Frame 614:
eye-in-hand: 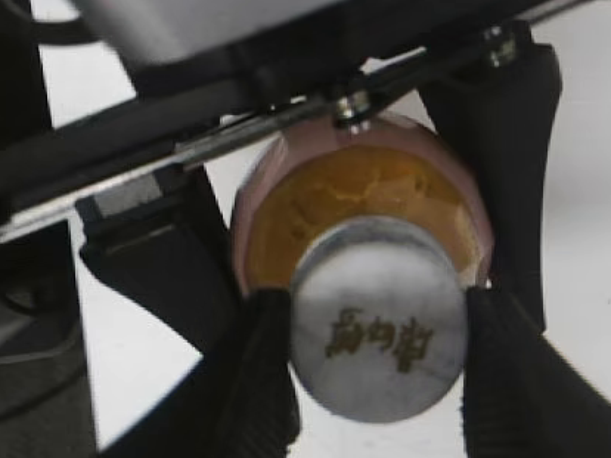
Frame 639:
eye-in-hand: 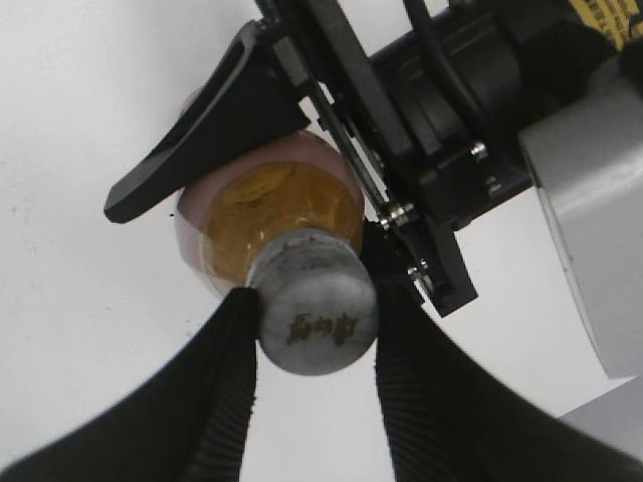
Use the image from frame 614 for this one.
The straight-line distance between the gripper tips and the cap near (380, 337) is 13 mm.
